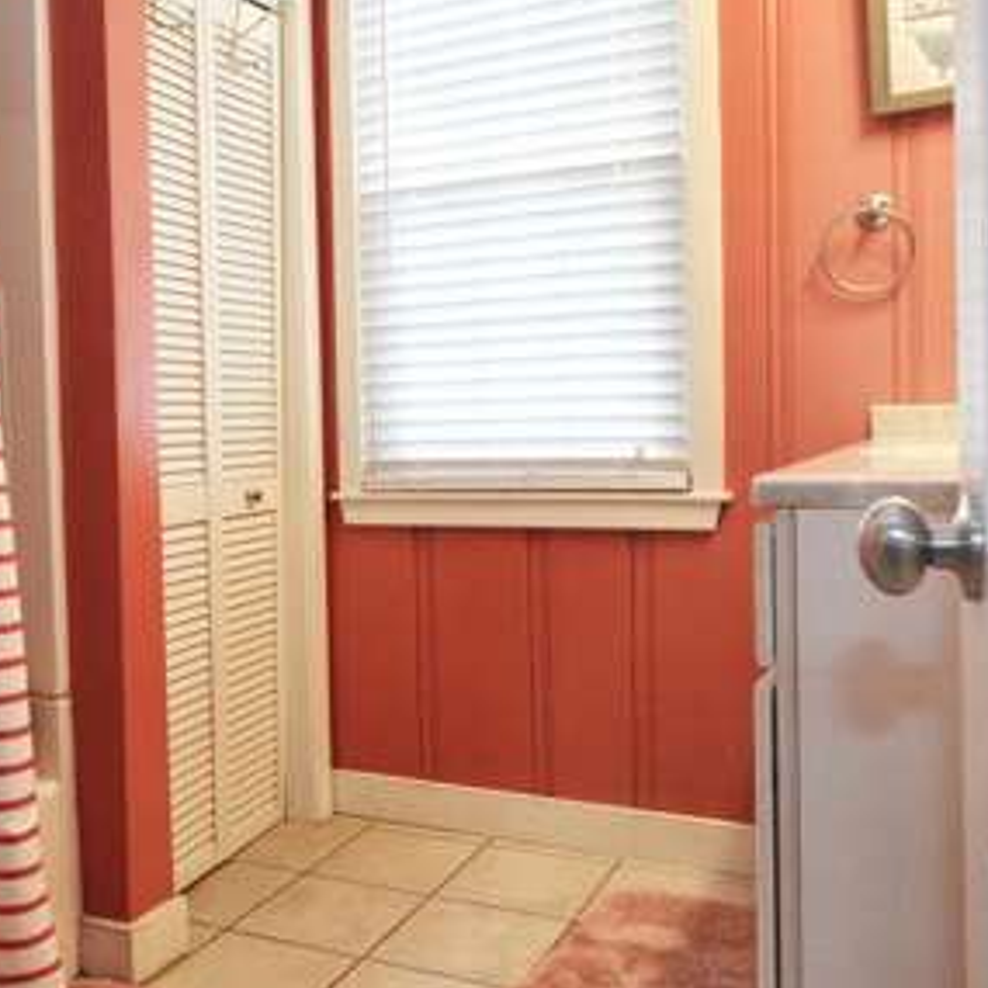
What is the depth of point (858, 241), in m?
2.210
